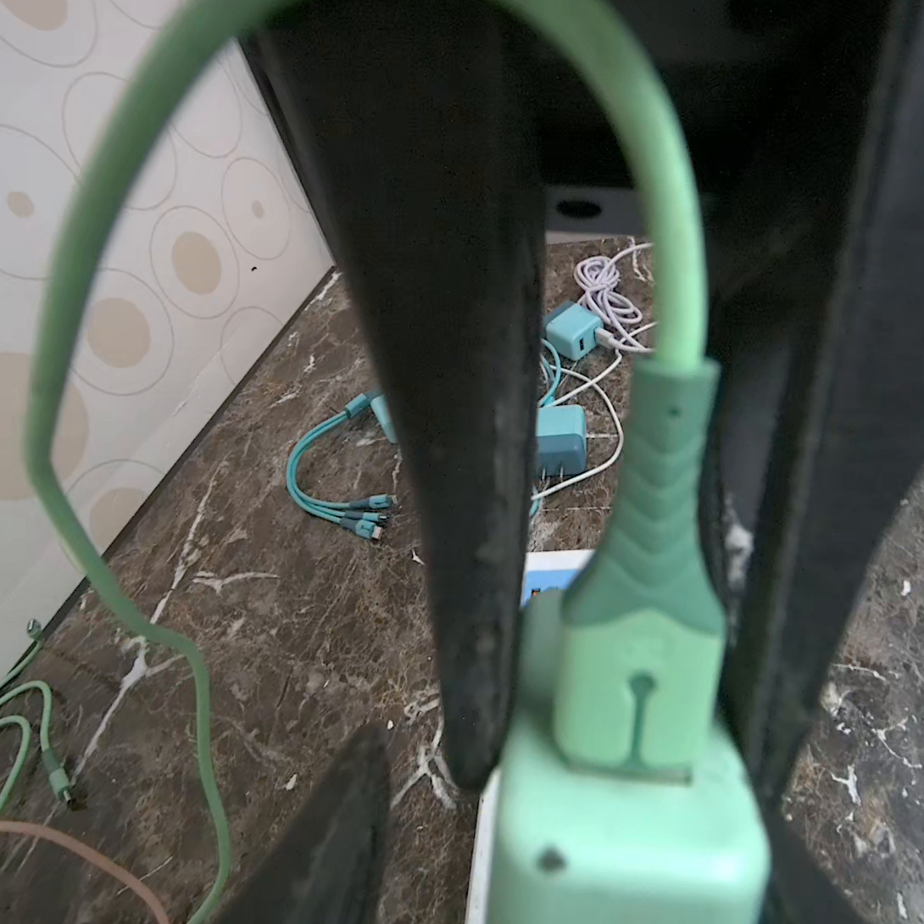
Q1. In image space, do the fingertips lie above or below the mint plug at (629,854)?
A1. above

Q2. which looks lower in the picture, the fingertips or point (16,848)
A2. point (16,848)

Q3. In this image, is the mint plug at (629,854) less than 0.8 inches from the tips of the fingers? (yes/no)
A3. no

